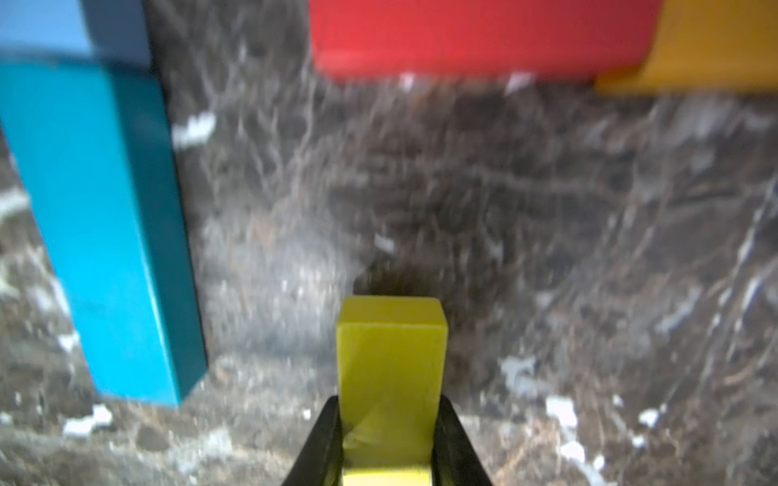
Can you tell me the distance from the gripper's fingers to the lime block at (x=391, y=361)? Approx. 3.4cm
